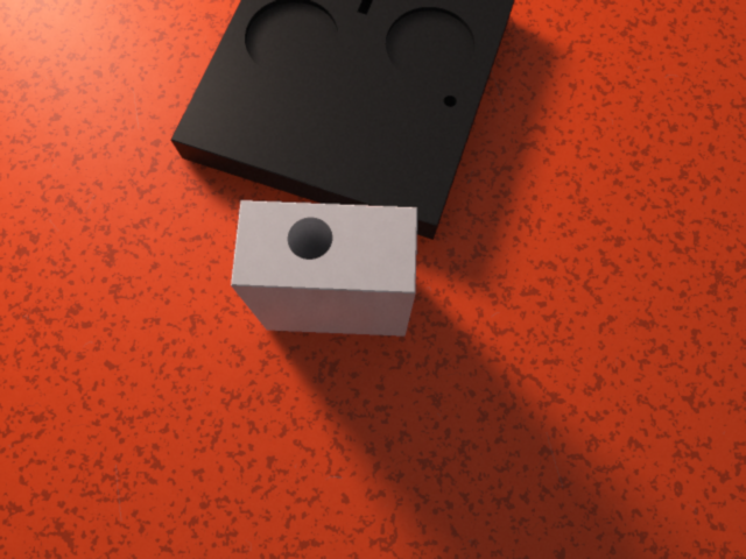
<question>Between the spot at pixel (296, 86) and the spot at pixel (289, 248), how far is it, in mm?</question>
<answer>About 124mm.</answer>
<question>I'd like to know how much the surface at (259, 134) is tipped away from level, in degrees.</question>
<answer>About 0°.</answer>
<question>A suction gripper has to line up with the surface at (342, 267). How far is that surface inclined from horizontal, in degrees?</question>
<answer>About 0°.</answer>
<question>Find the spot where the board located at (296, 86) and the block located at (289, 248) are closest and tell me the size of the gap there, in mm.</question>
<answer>About 20mm.</answer>
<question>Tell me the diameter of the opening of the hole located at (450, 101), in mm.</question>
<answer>About 7mm.</answer>
